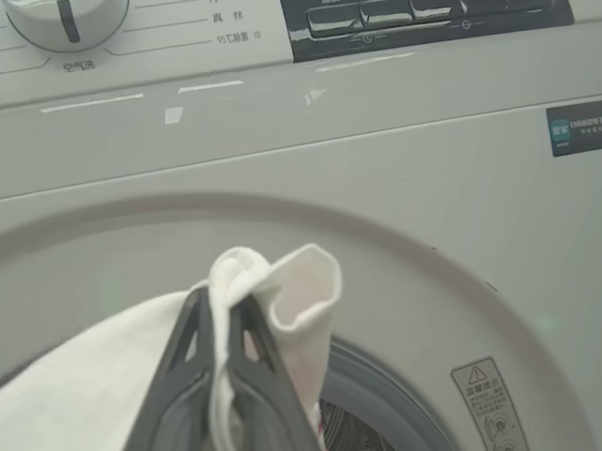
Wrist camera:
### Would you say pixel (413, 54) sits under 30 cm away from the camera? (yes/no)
yes

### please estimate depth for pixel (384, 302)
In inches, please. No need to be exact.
9

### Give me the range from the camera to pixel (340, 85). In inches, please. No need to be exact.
8

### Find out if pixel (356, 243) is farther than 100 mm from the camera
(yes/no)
yes

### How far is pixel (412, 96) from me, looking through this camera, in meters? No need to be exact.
0.22

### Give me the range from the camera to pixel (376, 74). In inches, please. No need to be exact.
8

